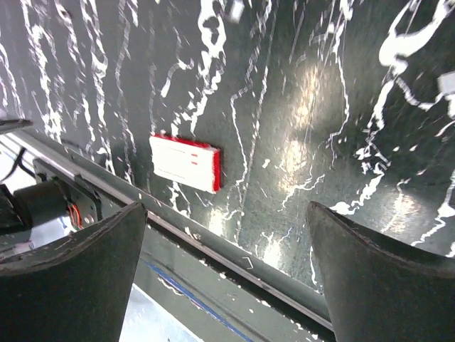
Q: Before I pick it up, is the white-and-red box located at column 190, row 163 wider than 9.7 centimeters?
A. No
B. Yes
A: A. No
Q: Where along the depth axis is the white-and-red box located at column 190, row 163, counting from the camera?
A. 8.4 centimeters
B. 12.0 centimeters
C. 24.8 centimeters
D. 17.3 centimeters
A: C. 24.8 centimeters
